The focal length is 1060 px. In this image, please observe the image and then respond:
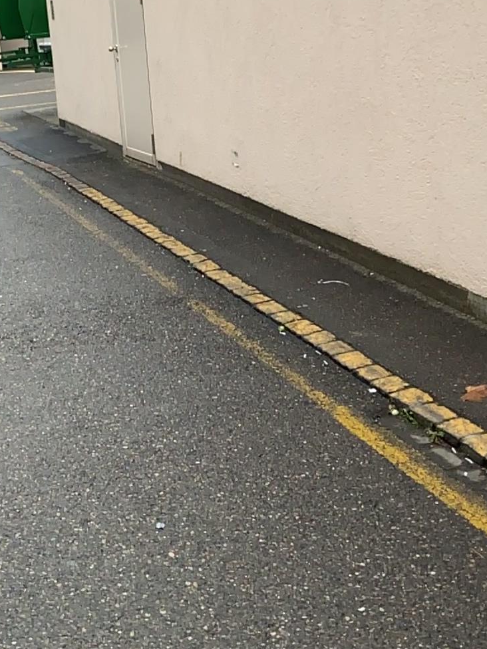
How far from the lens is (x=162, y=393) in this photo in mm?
4406

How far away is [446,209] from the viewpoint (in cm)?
503

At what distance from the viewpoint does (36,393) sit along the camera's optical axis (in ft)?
14.5

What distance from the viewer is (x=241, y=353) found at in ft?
15.8

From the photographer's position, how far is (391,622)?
9.46ft

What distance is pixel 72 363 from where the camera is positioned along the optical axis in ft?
15.5

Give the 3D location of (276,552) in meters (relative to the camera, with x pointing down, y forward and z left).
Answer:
(0.66, 3.22, -0.09)

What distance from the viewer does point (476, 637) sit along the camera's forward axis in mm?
2824

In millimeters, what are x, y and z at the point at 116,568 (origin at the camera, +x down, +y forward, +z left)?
(696, 3141, 367)

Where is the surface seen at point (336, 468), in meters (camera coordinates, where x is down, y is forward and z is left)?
(0.49, 3.76, -0.32)

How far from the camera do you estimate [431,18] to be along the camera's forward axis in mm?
4808

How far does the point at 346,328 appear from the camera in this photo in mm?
5061
